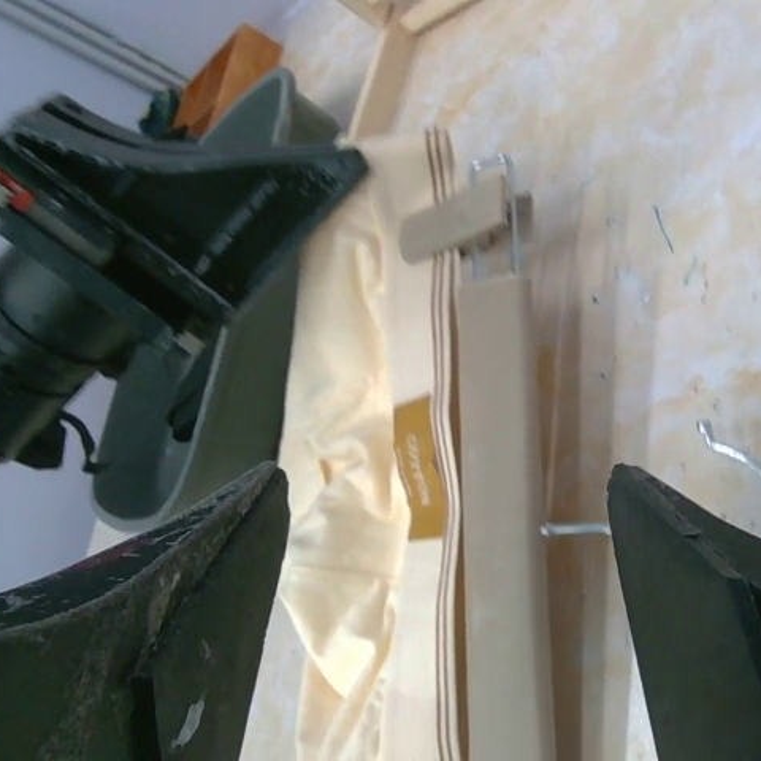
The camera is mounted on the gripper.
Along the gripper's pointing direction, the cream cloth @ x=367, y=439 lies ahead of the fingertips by 0.101 meters.
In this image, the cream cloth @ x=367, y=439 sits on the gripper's left.
